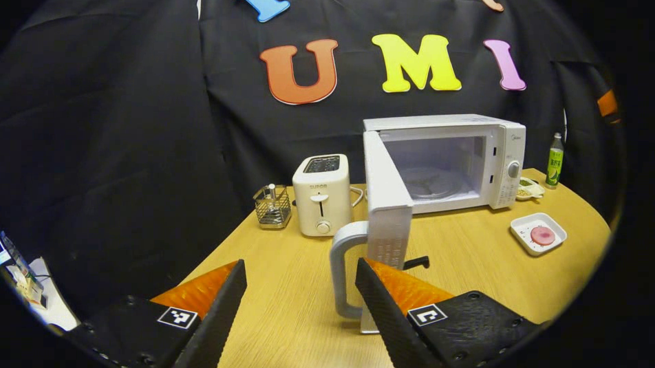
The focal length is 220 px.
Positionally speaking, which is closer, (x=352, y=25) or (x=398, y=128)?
(x=398, y=128)

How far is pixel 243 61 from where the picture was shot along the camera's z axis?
73.6cm

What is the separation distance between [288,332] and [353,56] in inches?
37.94

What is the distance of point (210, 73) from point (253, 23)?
0.33 m

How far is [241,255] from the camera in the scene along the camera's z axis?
447 millimetres

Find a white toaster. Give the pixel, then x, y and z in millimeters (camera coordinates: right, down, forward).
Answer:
(321, 203), at (-12, 47, 464)

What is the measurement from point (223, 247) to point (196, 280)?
424mm

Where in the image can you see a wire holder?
(272,205)

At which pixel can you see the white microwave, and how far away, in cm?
[445,160], 63.4 cm

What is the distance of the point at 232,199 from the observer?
3.016 ft

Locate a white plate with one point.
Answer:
(538, 234)

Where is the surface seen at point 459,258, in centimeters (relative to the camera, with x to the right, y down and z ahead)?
(26.9, 17.1, 36.2)

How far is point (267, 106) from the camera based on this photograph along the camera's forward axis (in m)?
0.80

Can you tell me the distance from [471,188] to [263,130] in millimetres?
781

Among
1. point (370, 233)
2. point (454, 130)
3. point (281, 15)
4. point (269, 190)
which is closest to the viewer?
point (370, 233)

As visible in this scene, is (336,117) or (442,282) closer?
(442,282)

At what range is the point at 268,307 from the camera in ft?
1.01

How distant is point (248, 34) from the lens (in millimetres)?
696

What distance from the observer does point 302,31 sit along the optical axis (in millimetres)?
700

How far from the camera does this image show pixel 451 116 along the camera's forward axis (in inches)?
22.90

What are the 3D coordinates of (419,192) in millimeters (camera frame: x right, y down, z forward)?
(256, 31, 574)
